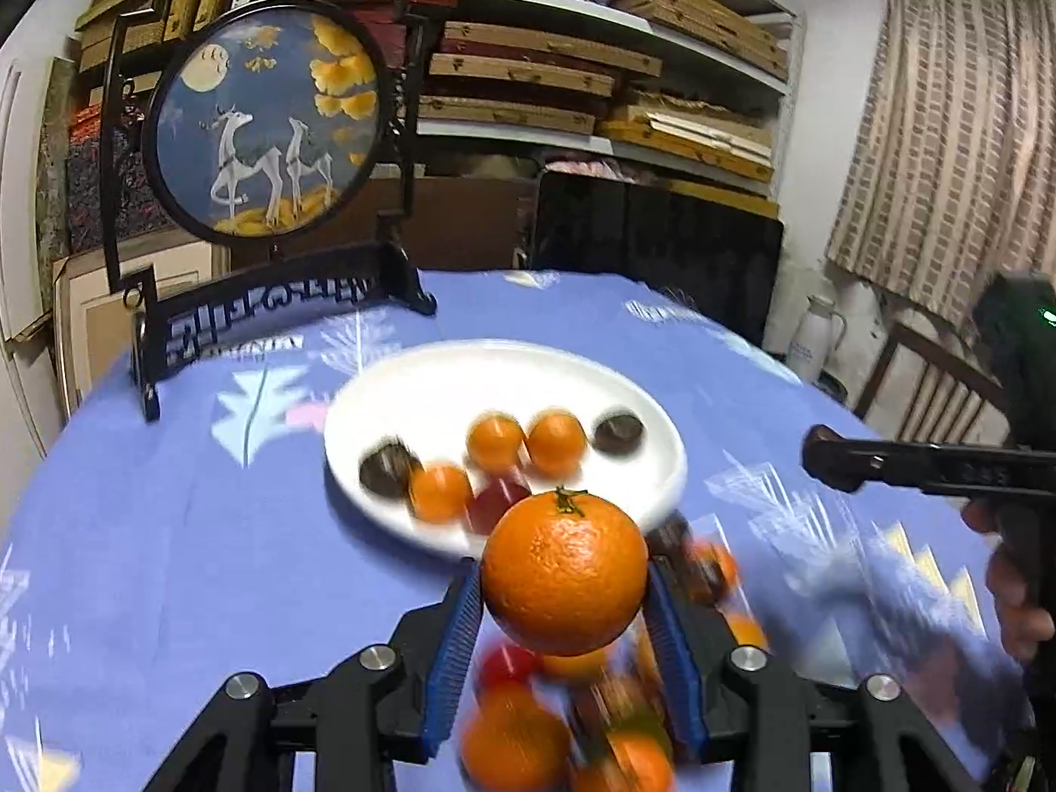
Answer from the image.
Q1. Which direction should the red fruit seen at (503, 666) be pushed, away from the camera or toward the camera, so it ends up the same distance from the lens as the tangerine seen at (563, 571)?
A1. toward the camera

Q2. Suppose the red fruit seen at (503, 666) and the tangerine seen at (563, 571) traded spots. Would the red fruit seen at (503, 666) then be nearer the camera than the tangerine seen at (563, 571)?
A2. yes

